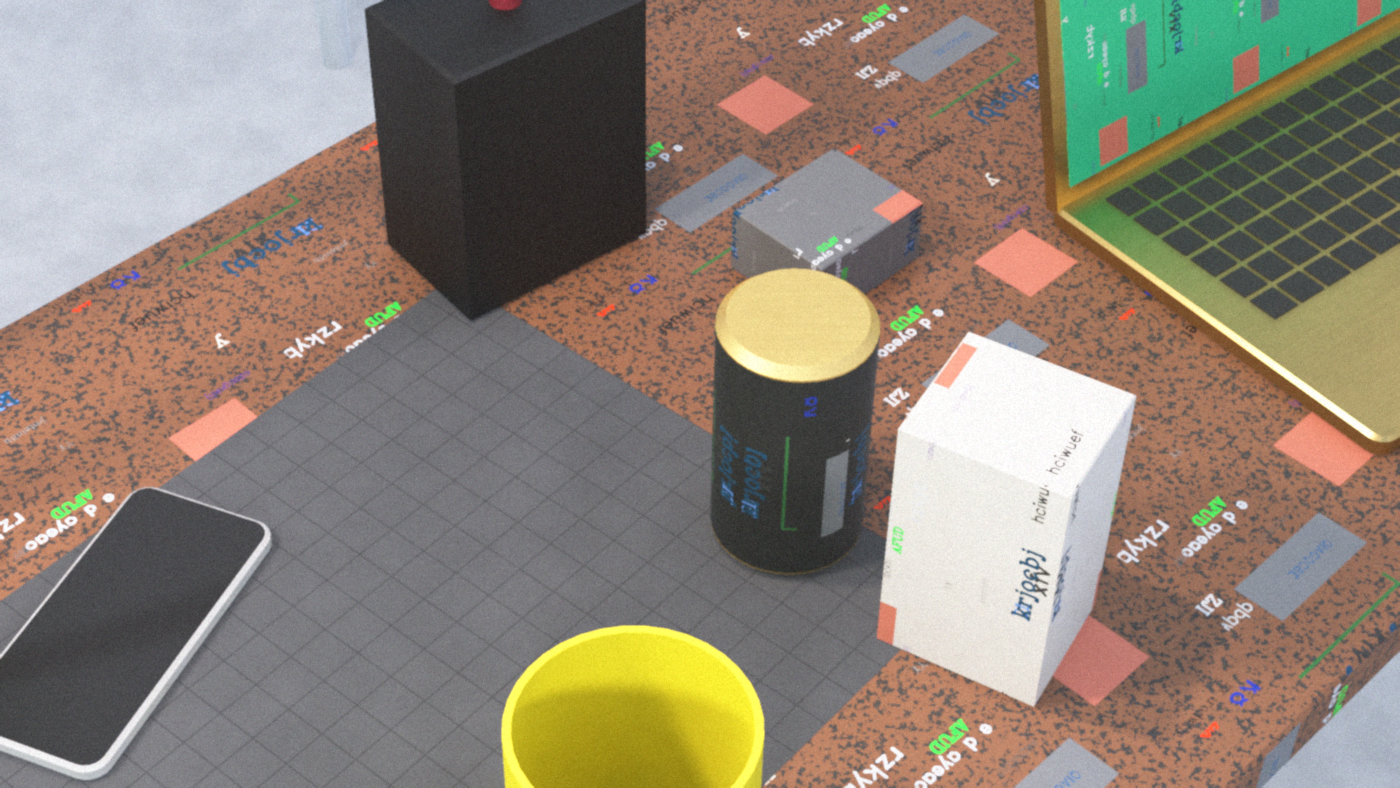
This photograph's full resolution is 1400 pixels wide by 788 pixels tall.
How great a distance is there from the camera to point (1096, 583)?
991 mm

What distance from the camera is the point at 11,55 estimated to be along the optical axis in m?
2.285

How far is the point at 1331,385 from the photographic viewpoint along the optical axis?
3.567ft

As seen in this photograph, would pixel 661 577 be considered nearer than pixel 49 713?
No

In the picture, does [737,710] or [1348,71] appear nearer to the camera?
[737,710]

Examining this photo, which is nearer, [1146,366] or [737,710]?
[737,710]

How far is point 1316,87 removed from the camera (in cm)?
124.8

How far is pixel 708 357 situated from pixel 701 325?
0.022 metres

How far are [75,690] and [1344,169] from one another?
0.667m

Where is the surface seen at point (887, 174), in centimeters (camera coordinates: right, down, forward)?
(9.5, -11.2, 121.1)

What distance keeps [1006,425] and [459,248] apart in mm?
308

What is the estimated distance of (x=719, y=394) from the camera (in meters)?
0.965

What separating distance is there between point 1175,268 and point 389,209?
378 millimetres

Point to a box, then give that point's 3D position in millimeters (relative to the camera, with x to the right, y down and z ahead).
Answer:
[829,224], at (61, -80, 1126)

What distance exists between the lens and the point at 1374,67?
1.261 metres

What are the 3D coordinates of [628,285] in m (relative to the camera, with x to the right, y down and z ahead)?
(-0.034, -0.052, 1.147)

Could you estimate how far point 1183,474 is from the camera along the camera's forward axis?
1.062 metres

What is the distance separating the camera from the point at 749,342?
94.0 centimetres
